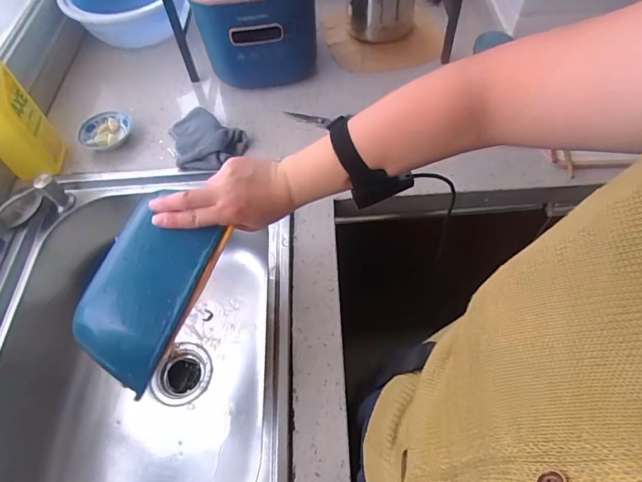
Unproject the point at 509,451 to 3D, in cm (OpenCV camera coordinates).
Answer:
(8.3, 9.2, 18.3)

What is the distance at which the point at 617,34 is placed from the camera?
0.270 meters

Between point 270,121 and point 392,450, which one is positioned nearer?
point 392,450

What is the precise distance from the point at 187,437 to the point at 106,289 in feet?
1.297

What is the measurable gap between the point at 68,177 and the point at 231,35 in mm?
377

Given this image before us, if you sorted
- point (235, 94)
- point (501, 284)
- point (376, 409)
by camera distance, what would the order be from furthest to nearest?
1. point (235, 94)
2. point (376, 409)
3. point (501, 284)

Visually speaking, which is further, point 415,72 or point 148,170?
point 415,72

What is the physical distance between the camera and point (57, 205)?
0.702m

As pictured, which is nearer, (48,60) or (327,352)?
(327,352)

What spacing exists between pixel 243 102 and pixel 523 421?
0.756 metres

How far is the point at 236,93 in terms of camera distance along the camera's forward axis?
828 mm

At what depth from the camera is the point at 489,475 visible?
7.43 inches

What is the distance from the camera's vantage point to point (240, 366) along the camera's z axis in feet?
2.449

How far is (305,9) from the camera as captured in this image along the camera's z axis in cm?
70.0

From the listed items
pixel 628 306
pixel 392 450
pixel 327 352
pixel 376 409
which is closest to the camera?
pixel 628 306

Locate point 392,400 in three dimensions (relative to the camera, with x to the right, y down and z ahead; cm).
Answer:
(6.2, 13.8, 36.1)

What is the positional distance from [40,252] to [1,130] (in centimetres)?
19.6

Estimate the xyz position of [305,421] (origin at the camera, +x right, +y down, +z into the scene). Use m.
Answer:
(-0.019, 0.217, 0.501)

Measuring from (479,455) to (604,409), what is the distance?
0.063m

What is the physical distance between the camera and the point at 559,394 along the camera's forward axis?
174 millimetres

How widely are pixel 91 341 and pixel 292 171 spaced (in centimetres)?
26.0

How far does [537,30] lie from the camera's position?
829mm

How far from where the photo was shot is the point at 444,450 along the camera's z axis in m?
0.236
